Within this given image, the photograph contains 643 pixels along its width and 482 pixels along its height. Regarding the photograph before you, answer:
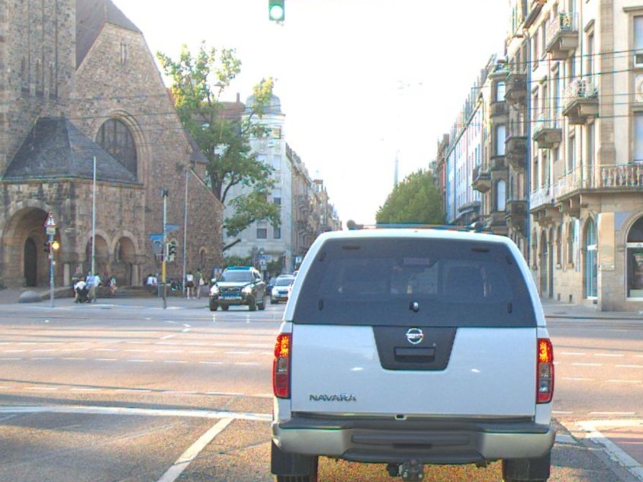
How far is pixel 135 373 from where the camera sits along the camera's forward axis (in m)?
18.1

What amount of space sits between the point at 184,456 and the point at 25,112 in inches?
2808

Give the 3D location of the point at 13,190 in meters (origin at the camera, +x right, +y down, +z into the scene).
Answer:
(-18.40, -2.87, 76.03)

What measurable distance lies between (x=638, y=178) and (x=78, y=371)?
3357cm

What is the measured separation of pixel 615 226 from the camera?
48.6 m

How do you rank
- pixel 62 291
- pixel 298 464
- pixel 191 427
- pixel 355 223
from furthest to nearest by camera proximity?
pixel 62 291, pixel 191 427, pixel 355 223, pixel 298 464

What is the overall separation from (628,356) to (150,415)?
415 inches

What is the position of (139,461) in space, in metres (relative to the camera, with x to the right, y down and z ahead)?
(-1.40, 1.63, 9.65)

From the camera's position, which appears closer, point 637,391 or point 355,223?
point 355,223

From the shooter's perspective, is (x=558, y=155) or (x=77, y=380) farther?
(x=558, y=155)

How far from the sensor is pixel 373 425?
24.1ft

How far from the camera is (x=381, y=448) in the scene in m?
7.31

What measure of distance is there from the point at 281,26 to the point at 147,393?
23.9 ft

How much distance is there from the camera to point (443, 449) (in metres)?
7.27

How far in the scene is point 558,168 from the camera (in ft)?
193

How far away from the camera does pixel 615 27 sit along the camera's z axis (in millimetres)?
48817

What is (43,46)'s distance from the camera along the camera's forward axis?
263 ft

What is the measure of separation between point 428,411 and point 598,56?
45.0 metres

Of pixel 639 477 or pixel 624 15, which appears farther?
pixel 624 15

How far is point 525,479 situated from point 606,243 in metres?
42.1

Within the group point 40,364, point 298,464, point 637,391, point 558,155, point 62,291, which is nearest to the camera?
point 298,464

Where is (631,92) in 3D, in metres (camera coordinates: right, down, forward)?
(12.36, -5.66, 48.46)

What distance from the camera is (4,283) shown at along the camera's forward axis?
76.4 meters
